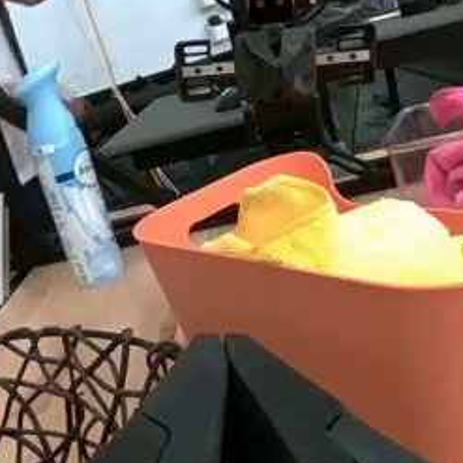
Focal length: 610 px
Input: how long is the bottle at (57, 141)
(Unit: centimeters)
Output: 24.4 cm
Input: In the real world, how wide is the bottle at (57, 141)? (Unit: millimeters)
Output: 59 mm
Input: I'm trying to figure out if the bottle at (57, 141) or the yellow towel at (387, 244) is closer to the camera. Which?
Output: the yellow towel
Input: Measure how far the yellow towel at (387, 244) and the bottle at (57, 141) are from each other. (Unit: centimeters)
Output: 40.6 cm
